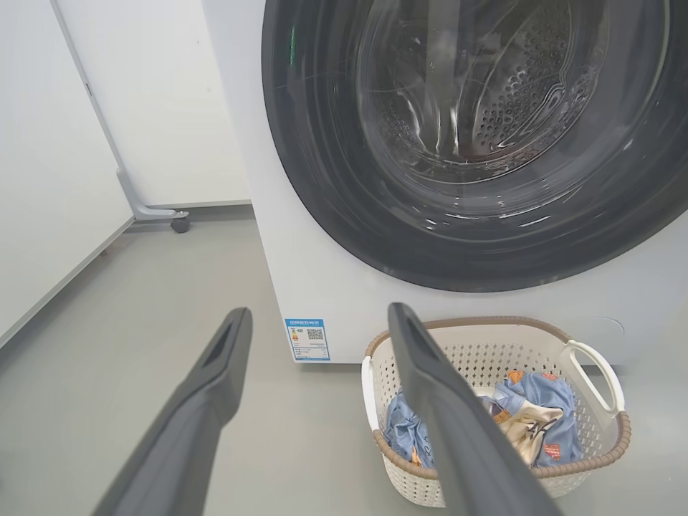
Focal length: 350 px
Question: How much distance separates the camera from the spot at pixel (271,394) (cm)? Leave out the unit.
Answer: 61.8

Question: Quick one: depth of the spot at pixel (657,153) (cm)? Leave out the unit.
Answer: 37.2

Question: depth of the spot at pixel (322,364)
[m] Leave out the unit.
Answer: 0.664

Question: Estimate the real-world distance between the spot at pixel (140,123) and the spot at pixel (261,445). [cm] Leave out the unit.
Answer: 95.2

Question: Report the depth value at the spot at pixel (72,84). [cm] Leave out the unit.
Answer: 86.1

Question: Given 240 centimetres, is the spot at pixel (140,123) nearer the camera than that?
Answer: Yep.

